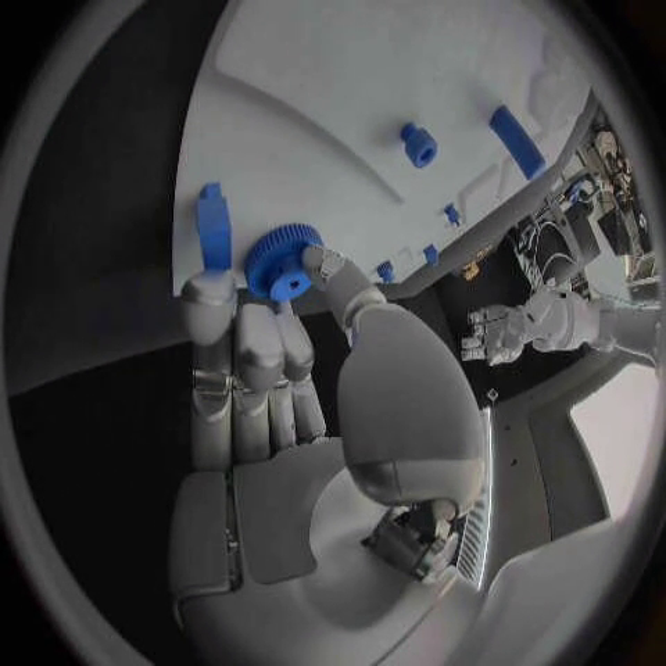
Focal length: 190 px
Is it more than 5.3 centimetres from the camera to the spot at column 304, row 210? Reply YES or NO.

YES

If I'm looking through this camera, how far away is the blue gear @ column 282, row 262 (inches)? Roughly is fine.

5 inches

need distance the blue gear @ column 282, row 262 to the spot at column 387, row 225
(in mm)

105 millimetres

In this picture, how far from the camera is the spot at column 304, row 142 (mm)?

67 millimetres

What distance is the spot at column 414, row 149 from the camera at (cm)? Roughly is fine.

6 centimetres

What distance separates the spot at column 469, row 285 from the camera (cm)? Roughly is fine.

210 centimetres

